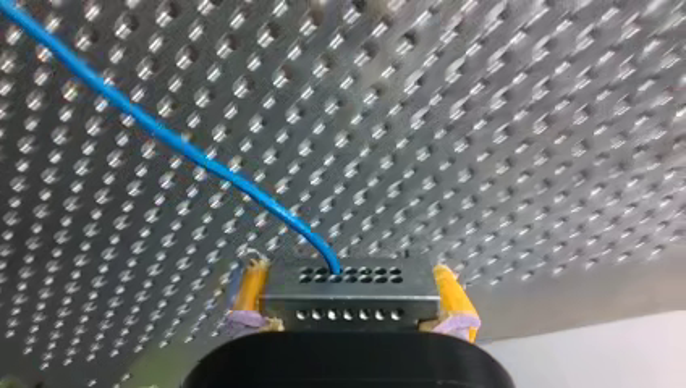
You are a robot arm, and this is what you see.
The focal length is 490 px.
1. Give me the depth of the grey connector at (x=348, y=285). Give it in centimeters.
About 11.7 centimeters.
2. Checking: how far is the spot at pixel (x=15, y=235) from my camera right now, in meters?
About 0.293 meters.
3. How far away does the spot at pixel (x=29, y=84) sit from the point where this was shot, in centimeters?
About 23.5 centimeters.
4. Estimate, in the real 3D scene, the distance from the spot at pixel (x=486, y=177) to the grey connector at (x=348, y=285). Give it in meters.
About 0.177 meters.
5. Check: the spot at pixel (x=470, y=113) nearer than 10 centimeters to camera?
No.
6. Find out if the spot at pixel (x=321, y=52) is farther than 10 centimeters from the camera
Yes.
